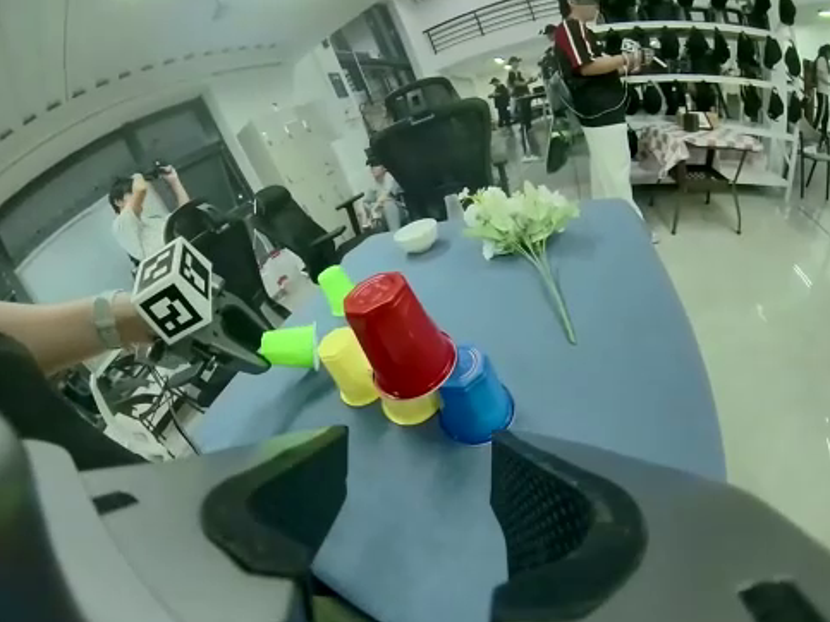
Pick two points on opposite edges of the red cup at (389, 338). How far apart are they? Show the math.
True size ≈ 5.0 cm
Edge pixels: (365, 351), (430, 319)
Size in the image = sqrt((430 - 365)^2 + (351 - 319)^2) = 72 px
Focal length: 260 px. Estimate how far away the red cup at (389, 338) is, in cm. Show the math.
Depth = focal length * true size / size in the image = 260 * 5.0 / 72 = 18.1 cm
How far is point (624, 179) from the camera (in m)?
1.169
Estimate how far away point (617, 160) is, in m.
1.116
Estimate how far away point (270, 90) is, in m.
2.499
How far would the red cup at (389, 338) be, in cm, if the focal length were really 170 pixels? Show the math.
Depth = focal length * true size / size in the image = 170 * 5.0 / 72 = 11.8 cm
